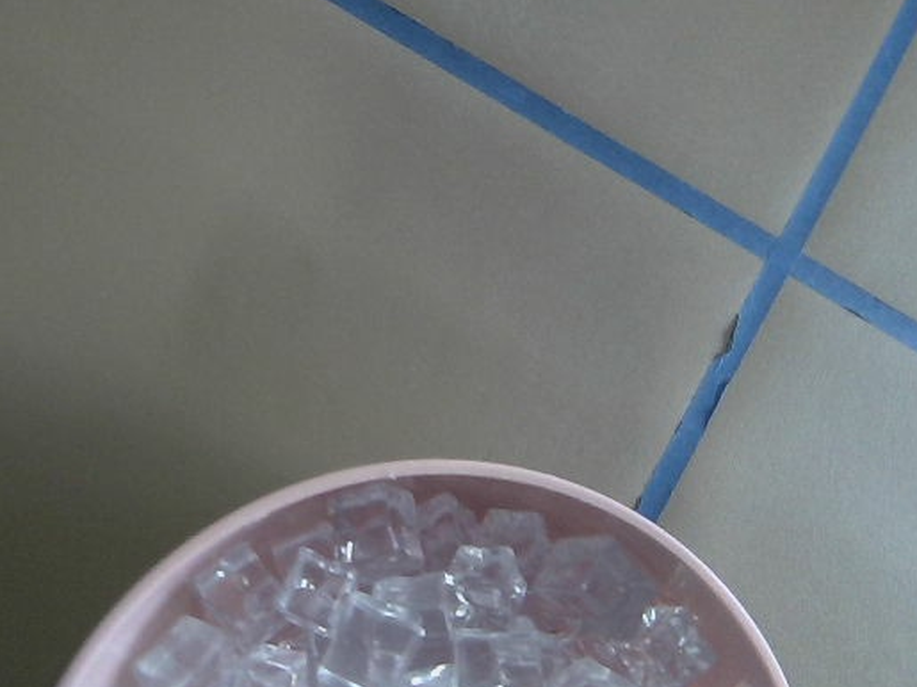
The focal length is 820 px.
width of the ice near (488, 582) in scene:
2.2 cm
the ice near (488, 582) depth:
24.1 cm
